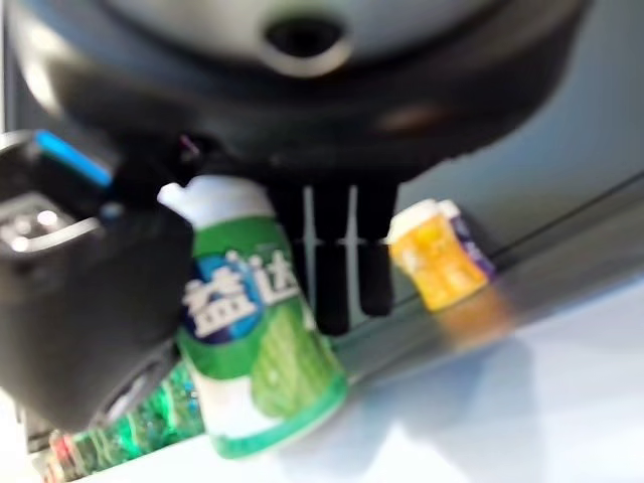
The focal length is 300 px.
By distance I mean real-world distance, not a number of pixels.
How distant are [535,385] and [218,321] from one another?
0.079 m

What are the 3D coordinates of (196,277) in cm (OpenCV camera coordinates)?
(-3.0, 0.6, 7.4)

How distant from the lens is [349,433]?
11.4cm

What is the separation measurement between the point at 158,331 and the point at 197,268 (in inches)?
0.65

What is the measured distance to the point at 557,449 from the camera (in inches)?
2.47

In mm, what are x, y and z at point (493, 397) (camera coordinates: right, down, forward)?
(46, 39, 80)

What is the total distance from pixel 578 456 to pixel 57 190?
0.112m

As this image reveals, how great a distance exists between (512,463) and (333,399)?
4.3 cm

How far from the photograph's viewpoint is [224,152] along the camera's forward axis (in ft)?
0.215

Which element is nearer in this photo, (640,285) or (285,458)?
(640,285)

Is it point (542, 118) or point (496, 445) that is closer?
point (496, 445)

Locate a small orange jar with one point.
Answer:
(437, 251)

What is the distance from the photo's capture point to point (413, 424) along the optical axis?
9.5 centimetres

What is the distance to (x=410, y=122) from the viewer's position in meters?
0.058

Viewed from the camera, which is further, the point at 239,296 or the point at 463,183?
the point at 463,183

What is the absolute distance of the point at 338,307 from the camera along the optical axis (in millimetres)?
114

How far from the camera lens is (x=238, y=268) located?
77 mm

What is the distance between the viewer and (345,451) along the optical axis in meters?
0.111
